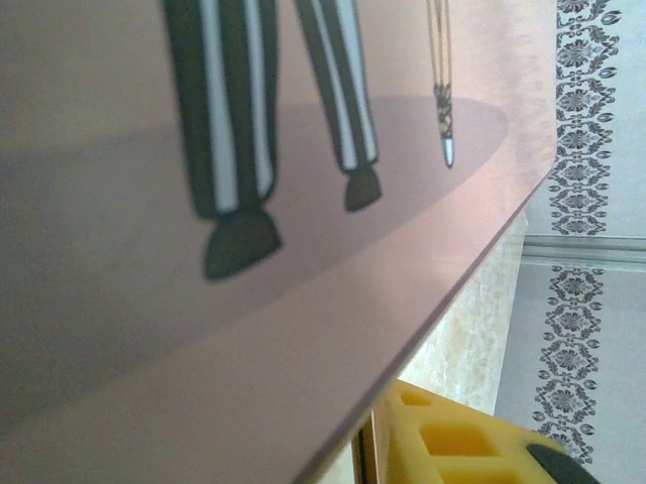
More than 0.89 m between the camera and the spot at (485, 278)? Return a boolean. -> false
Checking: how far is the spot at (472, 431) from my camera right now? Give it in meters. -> The spot at (472, 431) has a depth from the camera of 0.06 m.
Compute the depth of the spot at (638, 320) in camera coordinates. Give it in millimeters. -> Relative to the camera, the spot at (638, 320) sits at a depth of 553 mm.
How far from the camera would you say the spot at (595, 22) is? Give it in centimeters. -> Along the camera's viewing axis, the spot at (595, 22) is 37 cm out.
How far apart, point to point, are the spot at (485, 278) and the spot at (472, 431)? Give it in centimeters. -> The vector from the spot at (485, 278) to the spot at (472, 431) has a length of 39 cm.
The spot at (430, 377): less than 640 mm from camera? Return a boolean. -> true
